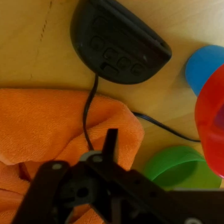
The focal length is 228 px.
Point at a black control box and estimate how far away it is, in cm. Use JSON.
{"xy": [120, 46], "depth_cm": 20.8}
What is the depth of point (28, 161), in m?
0.27
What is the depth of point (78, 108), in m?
0.26
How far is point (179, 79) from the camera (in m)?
0.28
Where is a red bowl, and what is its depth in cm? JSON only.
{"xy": [223, 156], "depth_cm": 20.1}
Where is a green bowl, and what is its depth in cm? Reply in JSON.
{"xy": [195, 174], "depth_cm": 38.2}
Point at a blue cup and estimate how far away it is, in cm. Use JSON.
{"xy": [209, 63], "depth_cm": 23.0}
